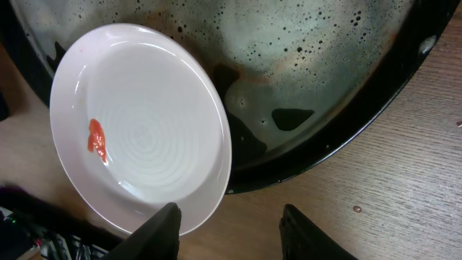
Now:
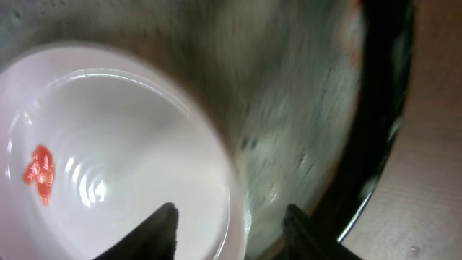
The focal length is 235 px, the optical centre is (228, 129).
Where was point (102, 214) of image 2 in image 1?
[180, 99]
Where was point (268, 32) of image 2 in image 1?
out of view
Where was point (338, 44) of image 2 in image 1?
out of view
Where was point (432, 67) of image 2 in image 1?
out of view
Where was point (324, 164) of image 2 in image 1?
[383, 42]
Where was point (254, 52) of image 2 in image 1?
out of view
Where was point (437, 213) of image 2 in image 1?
out of view
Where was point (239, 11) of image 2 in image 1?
out of view
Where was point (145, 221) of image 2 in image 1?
on the gripper
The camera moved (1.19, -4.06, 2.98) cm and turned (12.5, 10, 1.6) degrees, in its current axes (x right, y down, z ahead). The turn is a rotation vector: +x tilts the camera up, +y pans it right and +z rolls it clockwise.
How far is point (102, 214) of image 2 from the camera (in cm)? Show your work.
In image 1: (180, 99)
Lens distortion: small
Without the rotation = (180, 99) rotated by (-12.5, -10, -1.6) degrees = (135, 152)
Shift in y = 152 - 214 = -62 px
Pixels from centre = 152 - 129 = 23 px
Depth = (focal length * move down - pixels from centre * move ahead) / shift = (235 * (-4.06) - 23 * 2.98) / (-62) = (-954.1 - 68.54) / (-62) = -1022.64 / (-62) = 16.5 cm
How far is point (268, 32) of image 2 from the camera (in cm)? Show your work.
In image 1: out of view, so can't triangulate
Estimated depth ~ 12.2 cm
